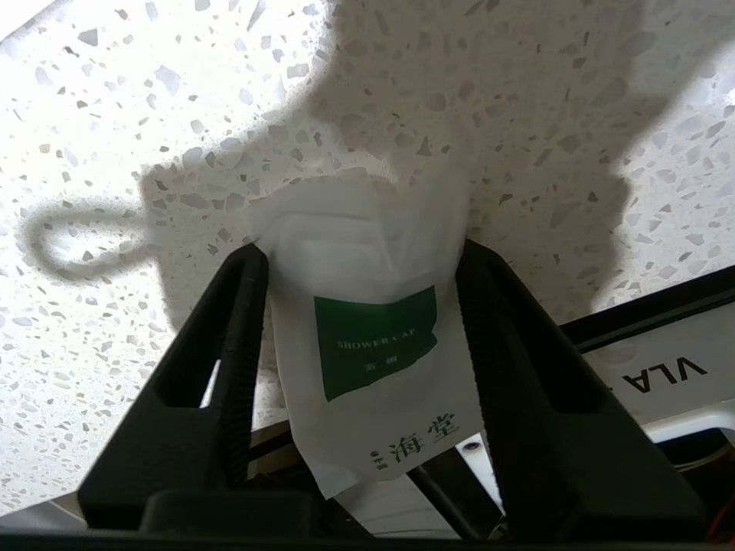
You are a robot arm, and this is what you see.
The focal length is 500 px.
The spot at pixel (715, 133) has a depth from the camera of 4.7 in.
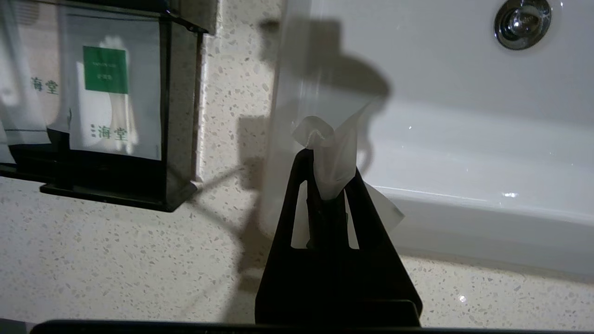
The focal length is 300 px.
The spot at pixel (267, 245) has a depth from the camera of 10.3 in.
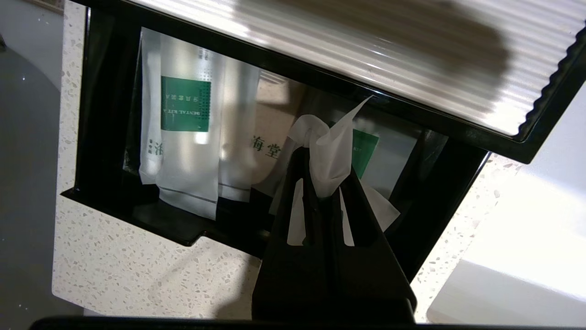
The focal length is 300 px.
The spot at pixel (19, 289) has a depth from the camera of 12.6 in.
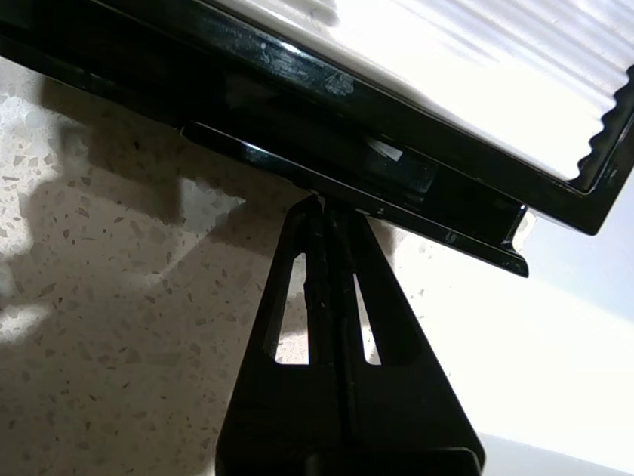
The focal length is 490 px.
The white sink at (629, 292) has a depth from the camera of 15.7 in.
